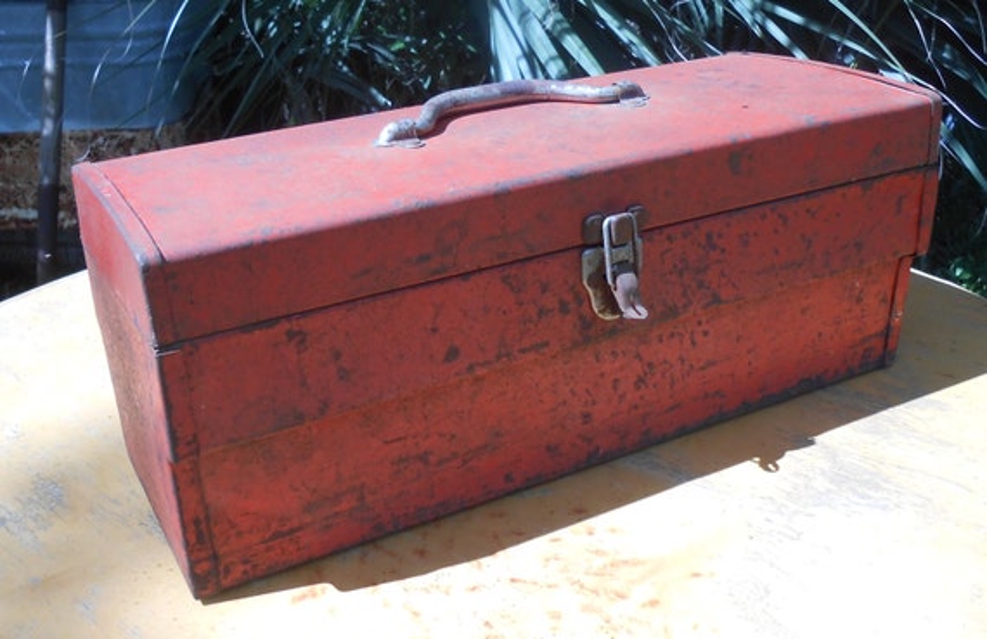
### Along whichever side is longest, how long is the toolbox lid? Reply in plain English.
475 millimetres or so.

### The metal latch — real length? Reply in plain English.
Best guess, 58 millimetres.

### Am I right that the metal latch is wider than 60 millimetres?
no

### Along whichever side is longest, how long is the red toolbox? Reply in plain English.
I'd say 471 millimetres.

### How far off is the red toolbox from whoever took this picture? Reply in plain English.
Around 984 millimetres.

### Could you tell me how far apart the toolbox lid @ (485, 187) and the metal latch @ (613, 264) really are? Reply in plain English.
About 89 millimetres apart.

